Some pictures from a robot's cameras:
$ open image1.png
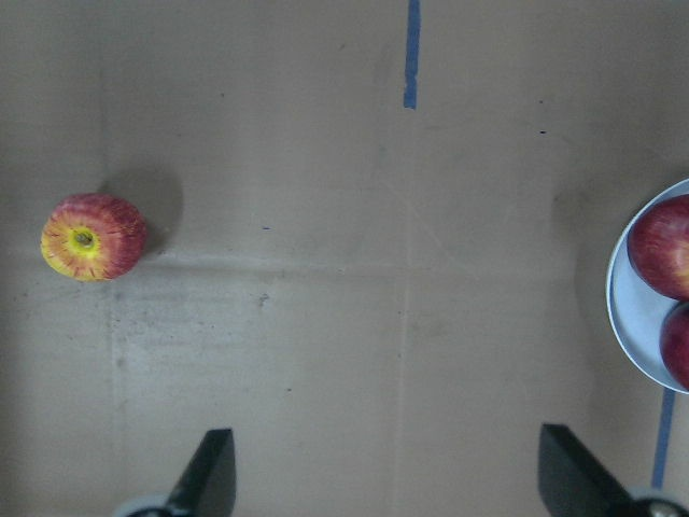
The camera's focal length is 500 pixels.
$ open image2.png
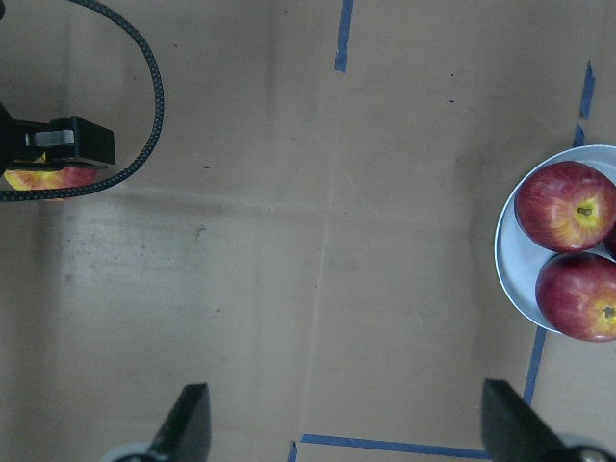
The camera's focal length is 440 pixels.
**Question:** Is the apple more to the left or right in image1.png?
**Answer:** Left.

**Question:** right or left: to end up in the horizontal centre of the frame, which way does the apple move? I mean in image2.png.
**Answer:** Left.

